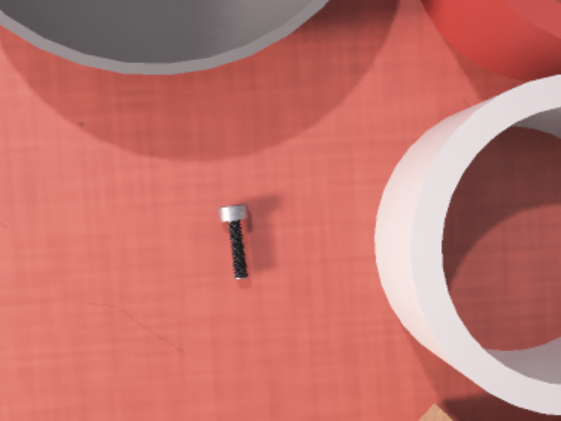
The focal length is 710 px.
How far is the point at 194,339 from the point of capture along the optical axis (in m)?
0.233

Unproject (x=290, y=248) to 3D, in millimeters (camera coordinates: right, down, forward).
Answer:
(3, 13, 235)

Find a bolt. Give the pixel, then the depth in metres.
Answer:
(236, 232), 0.228 metres

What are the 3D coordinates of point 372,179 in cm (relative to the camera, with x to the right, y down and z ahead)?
(3.0, -1.0, 23.7)

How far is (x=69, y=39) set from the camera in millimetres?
201

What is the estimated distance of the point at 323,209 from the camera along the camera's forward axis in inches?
9.30

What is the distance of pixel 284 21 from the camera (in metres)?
0.199

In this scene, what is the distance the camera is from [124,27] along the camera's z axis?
8.54 inches

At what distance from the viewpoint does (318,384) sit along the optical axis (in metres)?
0.236

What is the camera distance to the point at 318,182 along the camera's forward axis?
0.236 metres

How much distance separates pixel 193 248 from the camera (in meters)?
0.233
